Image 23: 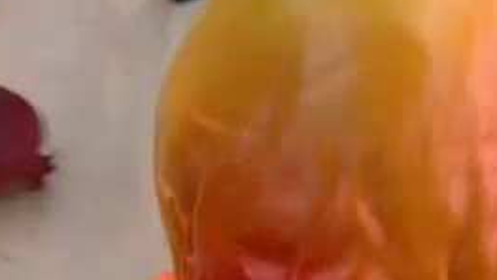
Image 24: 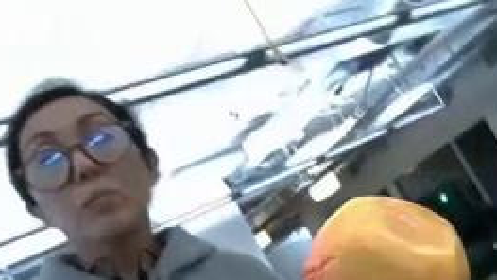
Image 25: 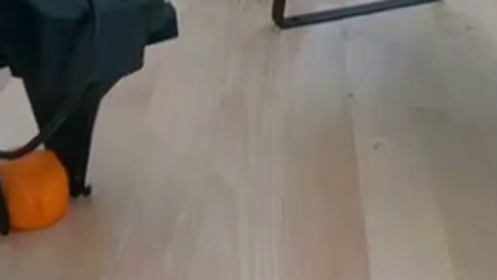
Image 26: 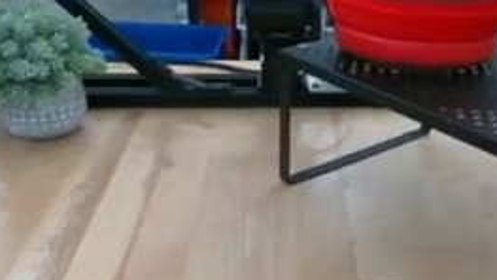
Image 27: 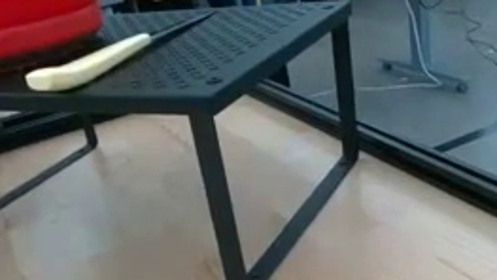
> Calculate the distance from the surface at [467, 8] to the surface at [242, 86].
Best guess: 457.5 cm.
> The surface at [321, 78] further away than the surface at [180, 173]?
yes
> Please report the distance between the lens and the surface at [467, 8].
Approximately 451.0 cm.
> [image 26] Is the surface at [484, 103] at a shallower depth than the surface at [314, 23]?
yes
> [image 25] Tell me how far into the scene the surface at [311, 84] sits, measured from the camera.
Close to 46.9 cm.
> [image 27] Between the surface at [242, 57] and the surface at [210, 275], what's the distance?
Somewhere around 14.6 cm.
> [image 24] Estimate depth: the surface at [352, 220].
It's about 9.3 cm away.
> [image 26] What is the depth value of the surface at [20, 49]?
Close to 66.2 cm.
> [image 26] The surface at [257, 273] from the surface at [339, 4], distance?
~22.3 cm
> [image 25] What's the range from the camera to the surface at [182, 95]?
Looks like 44.0 cm.
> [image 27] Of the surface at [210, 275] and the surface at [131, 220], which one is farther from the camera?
The more distant is the surface at [131, 220].
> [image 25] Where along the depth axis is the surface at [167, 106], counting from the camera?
It's roughly 42.4 cm from the lens.
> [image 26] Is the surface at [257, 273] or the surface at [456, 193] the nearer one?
I'd say the surface at [257, 273].
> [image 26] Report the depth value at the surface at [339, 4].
The camera is 49.3 cm from the surface at [339, 4].
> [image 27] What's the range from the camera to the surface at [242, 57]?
Roughly 37.6 cm from the viewpoint.
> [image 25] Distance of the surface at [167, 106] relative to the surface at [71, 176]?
approx 11.0 cm
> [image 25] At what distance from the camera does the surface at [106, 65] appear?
Close to 24.7 cm.
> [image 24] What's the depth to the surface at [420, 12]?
Around 454.1 cm.
